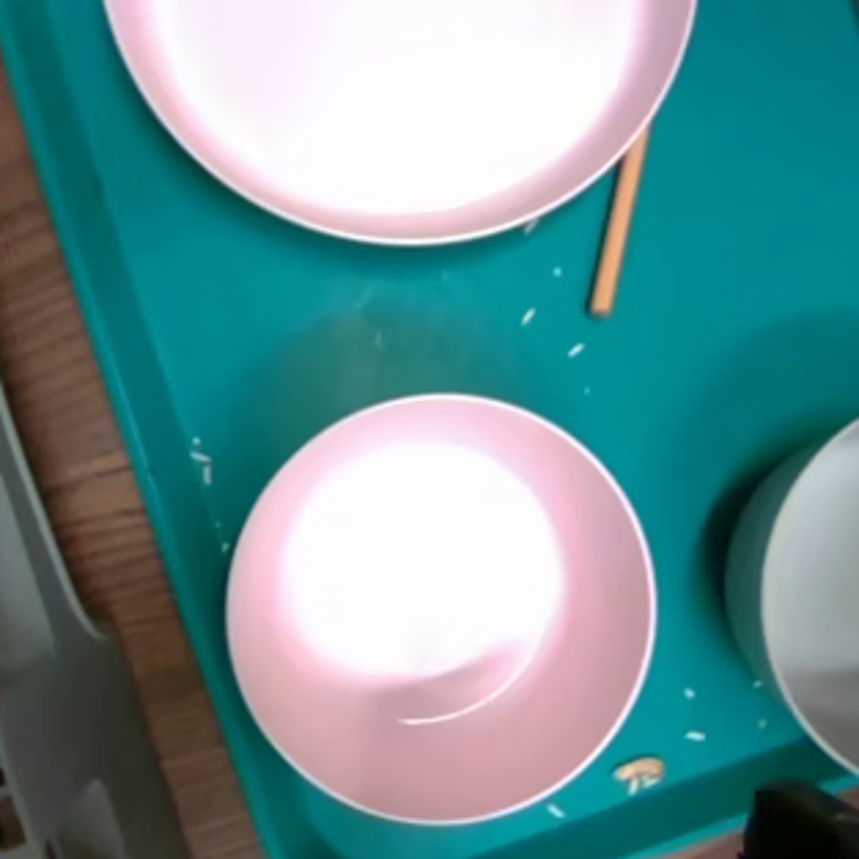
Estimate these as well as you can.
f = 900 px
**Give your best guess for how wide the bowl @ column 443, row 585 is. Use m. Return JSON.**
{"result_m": 0.12}

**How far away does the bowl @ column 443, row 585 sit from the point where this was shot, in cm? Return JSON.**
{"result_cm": 29}

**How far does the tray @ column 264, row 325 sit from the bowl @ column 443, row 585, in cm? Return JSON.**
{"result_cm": 10}

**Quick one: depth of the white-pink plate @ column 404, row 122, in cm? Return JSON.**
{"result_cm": 29}

